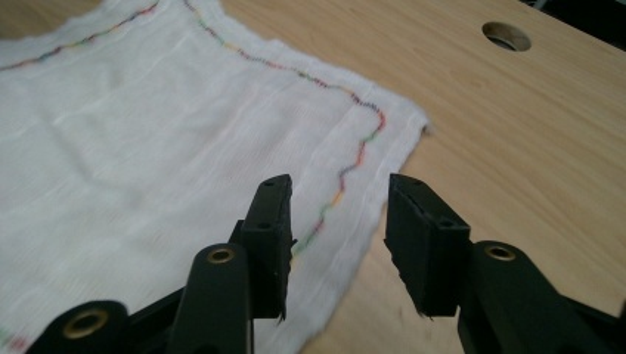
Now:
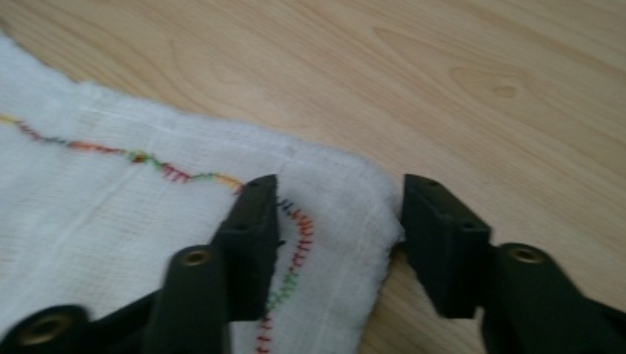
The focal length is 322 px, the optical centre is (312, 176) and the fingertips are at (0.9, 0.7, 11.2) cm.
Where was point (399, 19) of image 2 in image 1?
[426, 47]
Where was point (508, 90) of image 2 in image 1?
[478, 84]
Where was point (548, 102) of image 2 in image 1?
[497, 92]
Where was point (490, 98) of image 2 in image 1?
[469, 85]
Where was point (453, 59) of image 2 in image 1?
[452, 68]
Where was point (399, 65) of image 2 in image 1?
[425, 65]
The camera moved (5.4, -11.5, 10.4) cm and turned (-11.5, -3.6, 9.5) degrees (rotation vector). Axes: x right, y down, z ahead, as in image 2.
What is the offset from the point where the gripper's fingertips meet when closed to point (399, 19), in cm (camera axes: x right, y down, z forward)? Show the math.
In image 1: (426, 47)
Lens distortion: small
With the camera's turn undone = (426, 47) rotated by (11.5, 3.6, -9.5) degrees = (432, -62)
Disparity in y = -62 - 19 = -81 px
Pixels from centre = -62 - 176 = -238 px
Depth = (focal length * move down - pixels from centre * move ahead) / disparity = (322 * (-11.5) - (-238) * 10.4) / (-81) = (-3703 - (-2475.2)) / (-81) = -1227.8 / (-81) = 15.2 cm
Right of the camera = (x - centre x) * depth / focal length = (399 - 312) * 15.2 / 322 = 4.1 cm
Down from the camera = (y - centre y) * depth / focal length = (19 - 176) * 15.2 / 322 = -7.4 cm
From the fingertips = (right, down, depth) - fingertips = (4.1, -7.4, 15.2) - (0.9, 0.7, 11.2) = (3.2, -8.1, 4.0) cm
If I closed now, would that point be between the fingertips? no
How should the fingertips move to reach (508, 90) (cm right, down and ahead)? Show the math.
In image 1: (478, 84)
Lens distortion: small
With the camera's turn undone = (478, 84) rotated by (11.5, 3.6, -9.5) degrees = (496, -29)
Disparity in y = -29 - 90 = -119 px
Pixels from centre = -29 - 176 = -205 px
Depth = (focal length * move down - pixels from centre * move ahead) / disparity = (322 * (-11.5) - (-205) * 10.4) / (-119) = (-3703 - (-2132)) / (-119) = -1571 / (-119) = 13.2 cm
Right of the camera = (x - centre x) * depth / focal length = (508 - 312) * 13.2 / 322 = 8.0 cm
Down from the camera = (y - centre y) * depth / focal length = (90 - 176) * 13.2 / 322 = -3.5 cm
From the fingertips = (right, down, depth) - fingertips = (8.0, -3.5, 13.2) - (0.9, 0.7, 11.2) = (7.1, -4.2, 2.0) cm
If I closed now, would that point be between the fingertips? no
